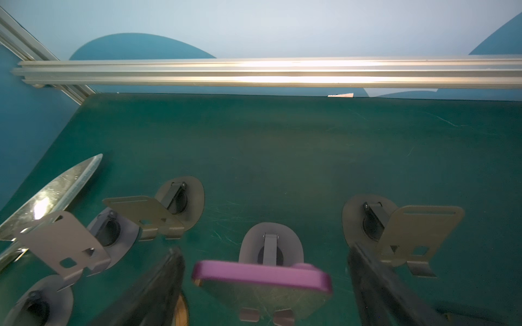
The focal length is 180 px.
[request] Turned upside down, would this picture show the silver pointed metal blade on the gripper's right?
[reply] yes
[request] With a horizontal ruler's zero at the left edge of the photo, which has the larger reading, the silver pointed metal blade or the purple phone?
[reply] the purple phone
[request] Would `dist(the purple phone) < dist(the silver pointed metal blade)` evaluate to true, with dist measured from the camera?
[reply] yes
